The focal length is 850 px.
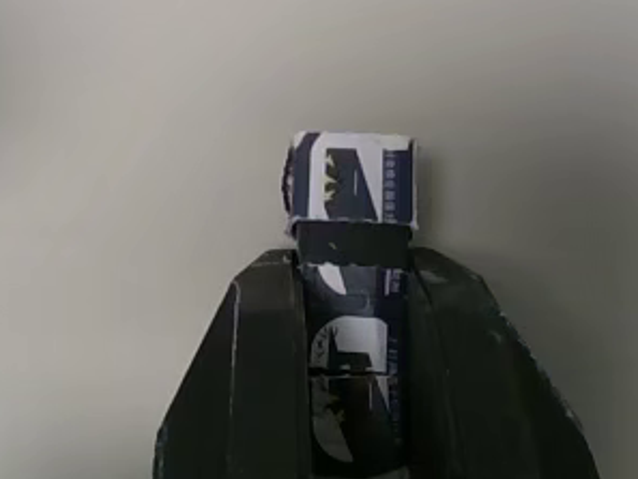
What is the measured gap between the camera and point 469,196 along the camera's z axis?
126 mm

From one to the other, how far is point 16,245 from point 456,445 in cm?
7.2

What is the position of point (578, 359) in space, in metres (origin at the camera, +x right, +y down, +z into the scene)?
(0.038, 0.018, 0.125)

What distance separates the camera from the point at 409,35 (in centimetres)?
12.8

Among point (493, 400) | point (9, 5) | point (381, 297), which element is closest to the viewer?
point (493, 400)

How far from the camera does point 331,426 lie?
10.5 cm

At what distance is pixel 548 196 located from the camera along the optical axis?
0.414ft

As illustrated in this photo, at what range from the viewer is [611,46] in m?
0.13

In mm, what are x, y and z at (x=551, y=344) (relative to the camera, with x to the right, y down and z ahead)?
(34, 15, 125)

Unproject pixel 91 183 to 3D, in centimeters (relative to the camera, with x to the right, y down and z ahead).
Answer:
(-3.4, -0.8, 12.4)

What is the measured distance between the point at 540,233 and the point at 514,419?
46mm

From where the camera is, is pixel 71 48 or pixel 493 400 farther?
pixel 71 48

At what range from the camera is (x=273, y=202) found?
4.94 inches

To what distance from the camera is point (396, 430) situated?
0.348ft

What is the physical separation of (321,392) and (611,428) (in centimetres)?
4.6

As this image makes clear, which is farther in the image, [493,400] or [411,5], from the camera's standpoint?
[411,5]

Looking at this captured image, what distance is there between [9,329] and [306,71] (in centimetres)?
5.7

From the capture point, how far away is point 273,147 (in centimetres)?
12.5

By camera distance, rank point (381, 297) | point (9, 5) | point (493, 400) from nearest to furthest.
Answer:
point (493, 400) → point (381, 297) → point (9, 5)

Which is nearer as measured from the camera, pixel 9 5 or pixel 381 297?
pixel 381 297

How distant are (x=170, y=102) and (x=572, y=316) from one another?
67mm

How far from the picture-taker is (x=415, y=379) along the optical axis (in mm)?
102
